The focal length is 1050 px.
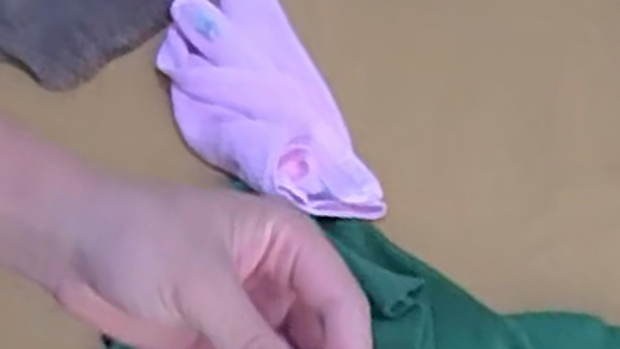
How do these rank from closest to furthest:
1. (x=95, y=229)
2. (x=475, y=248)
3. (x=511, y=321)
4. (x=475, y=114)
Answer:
(x=95, y=229)
(x=511, y=321)
(x=475, y=248)
(x=475, y=114)

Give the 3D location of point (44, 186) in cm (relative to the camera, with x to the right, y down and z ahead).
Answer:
(-10.2, 0.4, 39.5)

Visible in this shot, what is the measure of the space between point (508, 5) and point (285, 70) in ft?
1.08

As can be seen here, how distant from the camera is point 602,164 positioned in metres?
1.16

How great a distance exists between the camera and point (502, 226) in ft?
3.67

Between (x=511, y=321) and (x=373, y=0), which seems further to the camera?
(x=373, y=0)

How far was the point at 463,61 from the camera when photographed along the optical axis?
1.26 m

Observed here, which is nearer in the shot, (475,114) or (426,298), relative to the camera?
(426,298)

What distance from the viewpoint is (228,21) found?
1.12 m

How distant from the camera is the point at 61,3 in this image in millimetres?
1136

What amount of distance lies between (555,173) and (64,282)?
83.9cm

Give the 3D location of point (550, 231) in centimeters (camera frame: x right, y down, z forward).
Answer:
(24.0, 5.8, 110.9)

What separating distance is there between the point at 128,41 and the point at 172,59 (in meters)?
0.07

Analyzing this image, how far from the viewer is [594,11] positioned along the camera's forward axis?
1.28 m

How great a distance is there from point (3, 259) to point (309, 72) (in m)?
0.74

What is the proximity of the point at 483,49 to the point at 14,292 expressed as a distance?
617 mm

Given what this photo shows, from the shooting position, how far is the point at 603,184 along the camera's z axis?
114.1 centimetres

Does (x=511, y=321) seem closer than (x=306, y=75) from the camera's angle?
Yes

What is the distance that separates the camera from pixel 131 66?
44.90 inches

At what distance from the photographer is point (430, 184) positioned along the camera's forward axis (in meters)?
1.17

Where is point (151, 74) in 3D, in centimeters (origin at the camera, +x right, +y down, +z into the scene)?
(-17.3, -11.0, 114.0)

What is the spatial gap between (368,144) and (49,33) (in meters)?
0.38

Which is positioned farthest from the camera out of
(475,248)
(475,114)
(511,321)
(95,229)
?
(475,114)
